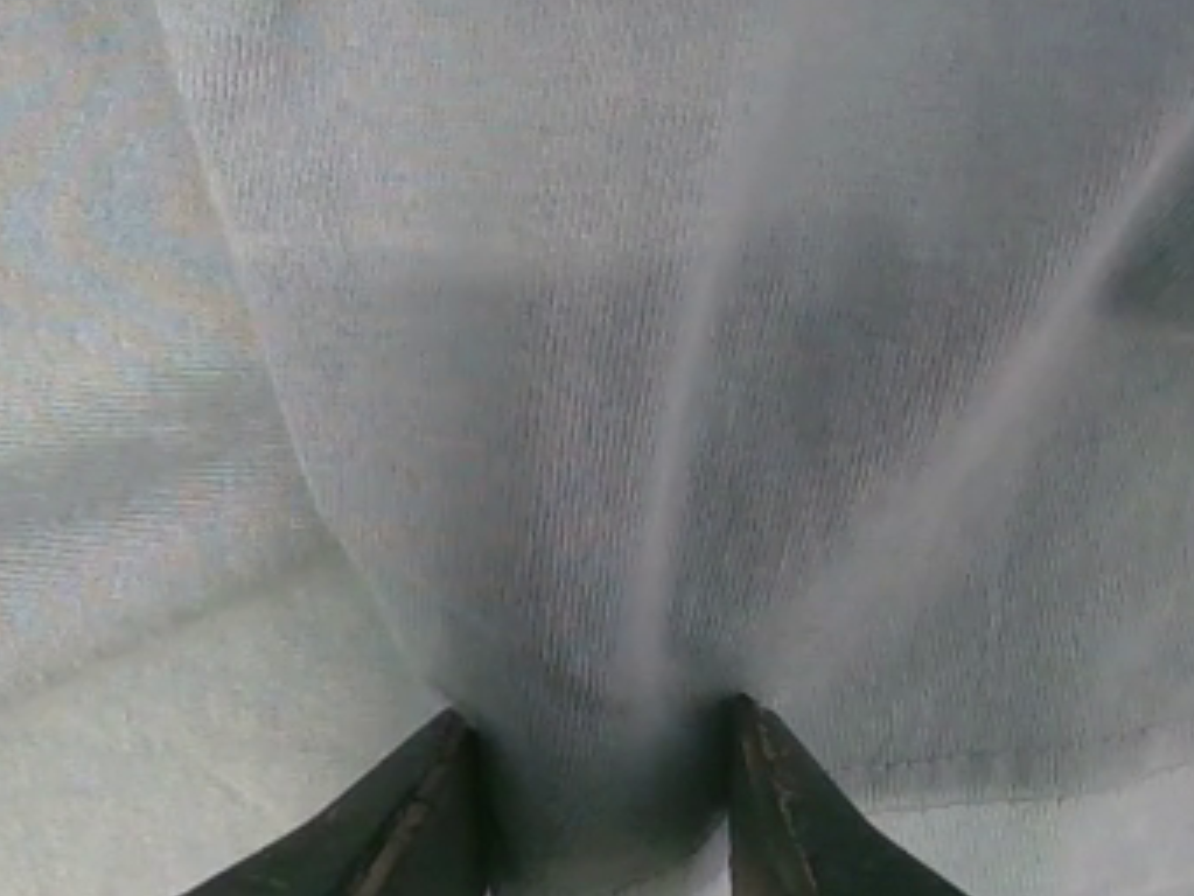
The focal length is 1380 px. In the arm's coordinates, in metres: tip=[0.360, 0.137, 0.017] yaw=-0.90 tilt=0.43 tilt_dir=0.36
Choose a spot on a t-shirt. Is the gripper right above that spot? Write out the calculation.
T-shirt: pixel (912, 190)
Where the gripper would land: (605, 732)
Offset right in the image ≈ 0.031 m
Offset up in the image ≈ 0.056 m
Image right, in the arm's axes = (cos(yaw), sin(yaw)) = (cos(-0.90), sin(-0.90)) = (0.622, -0.783)
Image up, in the arm's axes = (-sin(yaw), cos(yaw)) = (0.783, 0.622)
Move = offset right × image right + offset up × image up = 0.031 × (0.622, -0.783) + 0.056 × (0.783, 0.622) = (0.063, 0.011) m
Goal = tip + move = (0.360, 0.137) + (0.063, 0.011) = (0.423, 0.148) m
Length of the move = √(0.063² + 0.011²) = 0.064 m
Lined up (within 0.02 m)? 0.064 ≥ 0.02, so no
